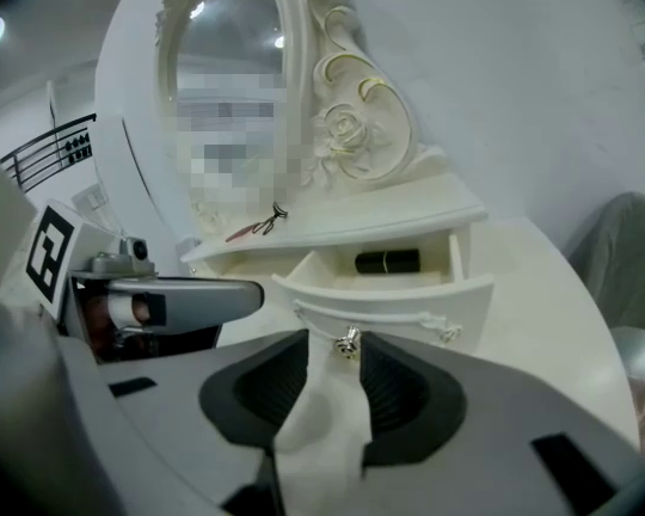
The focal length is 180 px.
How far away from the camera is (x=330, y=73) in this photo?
0.552ft

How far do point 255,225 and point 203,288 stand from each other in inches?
11.86

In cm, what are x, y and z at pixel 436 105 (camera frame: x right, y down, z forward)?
(15.3, -20.3, 16.6)

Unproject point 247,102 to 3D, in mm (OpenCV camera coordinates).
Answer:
(-158, -313, 278)

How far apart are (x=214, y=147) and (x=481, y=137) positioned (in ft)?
1.843

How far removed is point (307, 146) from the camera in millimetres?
254

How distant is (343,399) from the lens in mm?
132

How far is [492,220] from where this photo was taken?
210 mm

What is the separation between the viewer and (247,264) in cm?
44.8

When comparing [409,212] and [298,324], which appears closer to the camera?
[409,212]

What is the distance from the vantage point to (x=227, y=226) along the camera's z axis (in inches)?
19.30

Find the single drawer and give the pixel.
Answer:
(385, 290)

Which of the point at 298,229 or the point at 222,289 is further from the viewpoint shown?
the point at 298,229

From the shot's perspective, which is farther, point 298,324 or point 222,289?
point 298,324

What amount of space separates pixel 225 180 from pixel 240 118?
0.163 m

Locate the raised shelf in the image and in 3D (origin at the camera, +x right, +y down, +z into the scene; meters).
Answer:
(342, 216), at (0.023, -0.047, 0.203)

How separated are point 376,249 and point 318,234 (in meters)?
0.064

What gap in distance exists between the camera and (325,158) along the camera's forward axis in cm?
25.4

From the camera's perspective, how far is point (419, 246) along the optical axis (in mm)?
157
